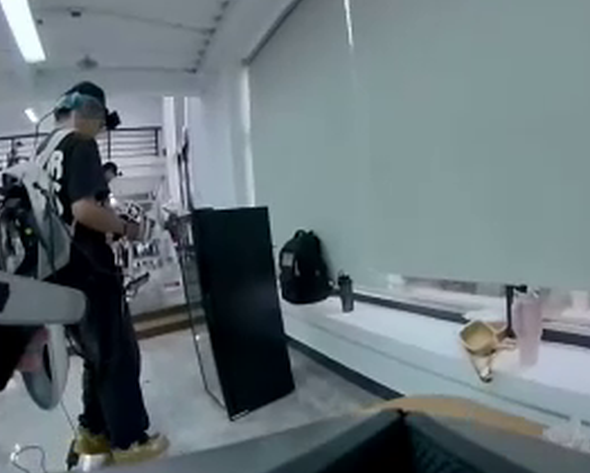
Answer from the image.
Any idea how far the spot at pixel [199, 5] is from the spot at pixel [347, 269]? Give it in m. Roughly 2.626 m
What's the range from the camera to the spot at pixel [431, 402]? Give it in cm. Roughly 76.4 cm
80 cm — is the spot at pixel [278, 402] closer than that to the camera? No
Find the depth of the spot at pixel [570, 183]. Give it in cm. Roughly 81.3 cm
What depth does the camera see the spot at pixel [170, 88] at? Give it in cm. Roughly 402.0 cm
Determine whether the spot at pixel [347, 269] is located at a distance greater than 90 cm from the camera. Yes
